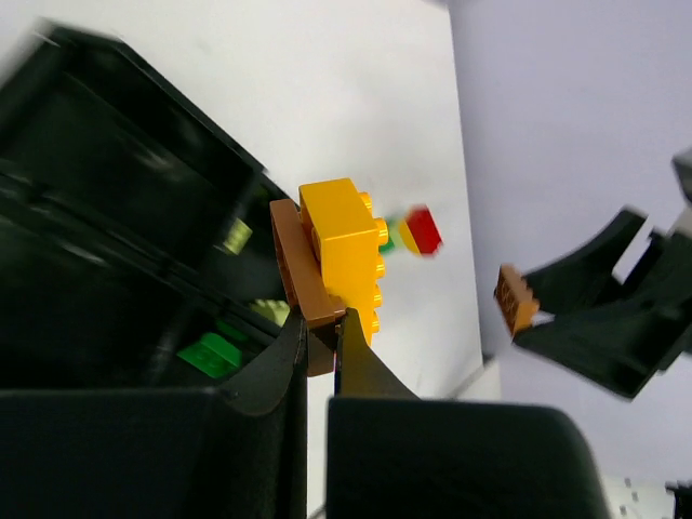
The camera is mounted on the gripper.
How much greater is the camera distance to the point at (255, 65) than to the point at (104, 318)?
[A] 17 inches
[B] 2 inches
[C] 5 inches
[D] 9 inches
C
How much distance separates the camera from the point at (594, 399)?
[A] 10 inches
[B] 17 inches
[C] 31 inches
C
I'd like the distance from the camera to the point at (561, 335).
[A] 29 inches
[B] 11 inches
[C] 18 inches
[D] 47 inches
B
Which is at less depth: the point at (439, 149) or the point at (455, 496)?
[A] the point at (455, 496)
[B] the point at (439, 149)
A
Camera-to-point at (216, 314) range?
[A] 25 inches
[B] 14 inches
B
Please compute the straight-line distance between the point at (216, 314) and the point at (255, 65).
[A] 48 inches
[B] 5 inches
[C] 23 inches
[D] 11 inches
D
